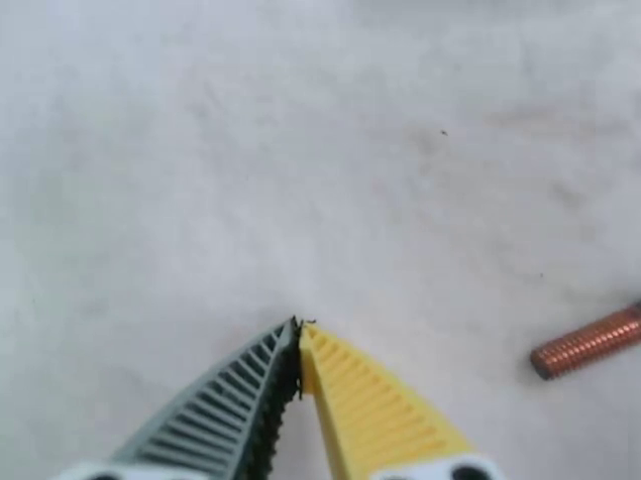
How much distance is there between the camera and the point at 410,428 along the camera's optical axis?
90 mm

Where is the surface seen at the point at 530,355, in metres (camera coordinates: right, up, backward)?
(0.063, -0.035, -0.137)

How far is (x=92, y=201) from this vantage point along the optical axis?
0.160 m

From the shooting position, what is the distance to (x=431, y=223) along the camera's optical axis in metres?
0.148

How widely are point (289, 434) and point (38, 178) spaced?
12.4 cm

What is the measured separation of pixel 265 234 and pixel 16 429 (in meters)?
0.102

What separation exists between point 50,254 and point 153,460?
0.105 meters

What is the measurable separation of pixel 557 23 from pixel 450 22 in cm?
3.6

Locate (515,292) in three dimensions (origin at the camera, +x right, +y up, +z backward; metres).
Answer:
(0.060, -0.016, -0.142)

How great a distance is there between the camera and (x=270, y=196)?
155mm

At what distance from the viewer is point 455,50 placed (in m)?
0.158

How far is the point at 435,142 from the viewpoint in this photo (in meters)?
0.153

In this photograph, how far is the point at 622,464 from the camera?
0.130 meters

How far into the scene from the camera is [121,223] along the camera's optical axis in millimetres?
158

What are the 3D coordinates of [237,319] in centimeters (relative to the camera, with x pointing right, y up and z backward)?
(-2.7, -2.6, -14.8)

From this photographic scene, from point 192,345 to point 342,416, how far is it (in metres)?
0.070

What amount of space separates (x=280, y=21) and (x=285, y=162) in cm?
5.4

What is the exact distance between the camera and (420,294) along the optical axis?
0.144 m
